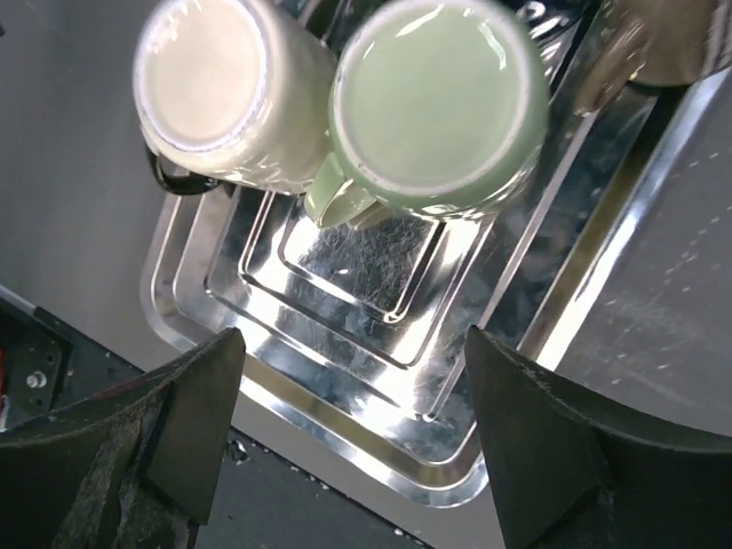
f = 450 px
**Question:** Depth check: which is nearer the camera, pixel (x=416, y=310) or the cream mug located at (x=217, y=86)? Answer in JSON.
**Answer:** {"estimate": "cream mug located at (x=217, y=86)"}

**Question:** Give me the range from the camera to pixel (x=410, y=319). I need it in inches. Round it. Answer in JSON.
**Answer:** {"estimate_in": 10}

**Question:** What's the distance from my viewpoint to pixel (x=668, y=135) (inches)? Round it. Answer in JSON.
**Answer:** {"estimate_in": 8}

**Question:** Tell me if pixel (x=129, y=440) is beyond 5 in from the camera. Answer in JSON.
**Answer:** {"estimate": false}

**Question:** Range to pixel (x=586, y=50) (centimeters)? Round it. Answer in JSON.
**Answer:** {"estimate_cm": 22}

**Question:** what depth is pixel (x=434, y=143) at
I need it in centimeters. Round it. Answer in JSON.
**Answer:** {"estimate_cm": 16}

